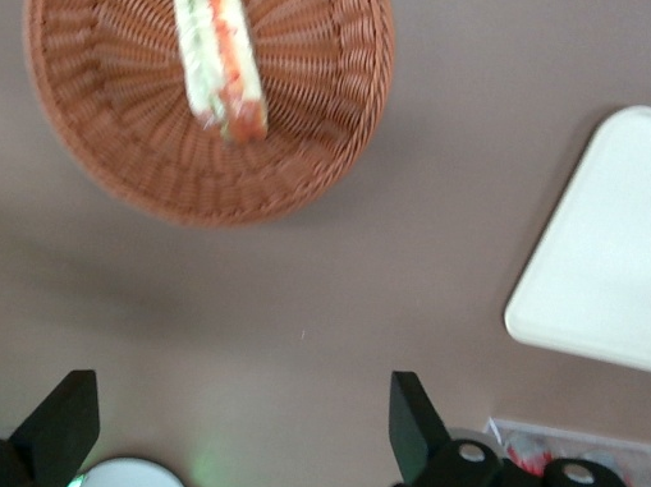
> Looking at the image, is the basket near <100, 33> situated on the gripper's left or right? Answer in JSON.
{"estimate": "left"}
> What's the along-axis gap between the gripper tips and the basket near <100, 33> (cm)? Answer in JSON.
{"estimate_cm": 29.8}
